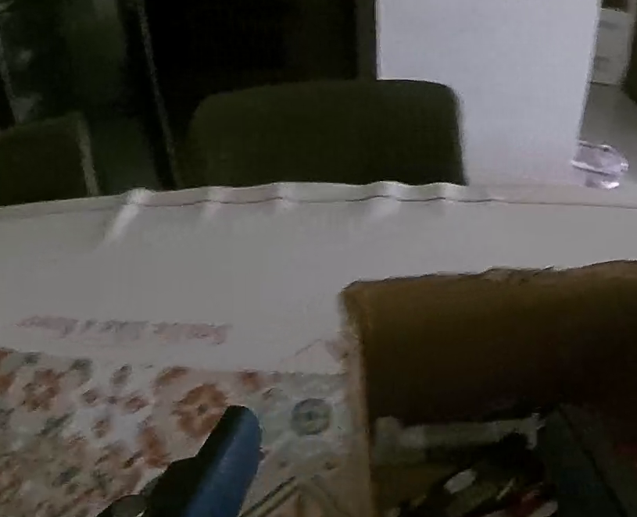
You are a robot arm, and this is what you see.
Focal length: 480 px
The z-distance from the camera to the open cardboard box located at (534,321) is 24.4 cm.
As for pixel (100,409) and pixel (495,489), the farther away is pixel (100,409).
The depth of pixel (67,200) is 67.9 cm.
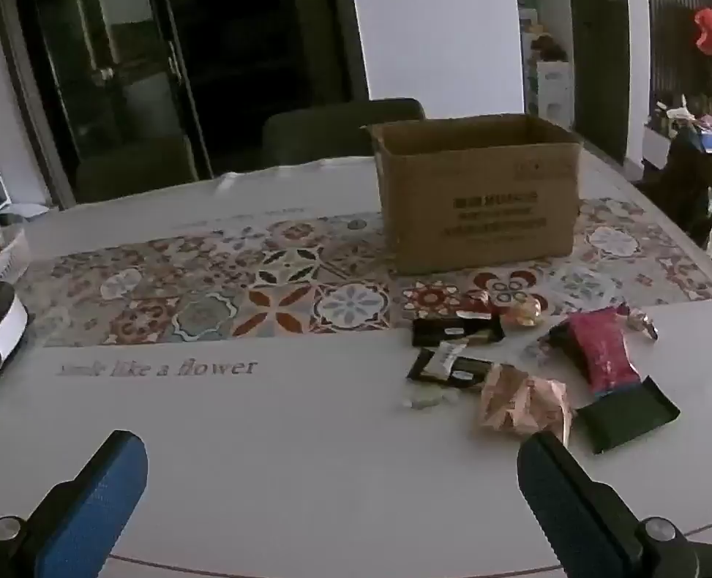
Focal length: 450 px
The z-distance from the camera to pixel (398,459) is 32.7 cm.
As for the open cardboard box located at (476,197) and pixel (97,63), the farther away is pixel (97,63).
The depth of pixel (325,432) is 36.0 cm.
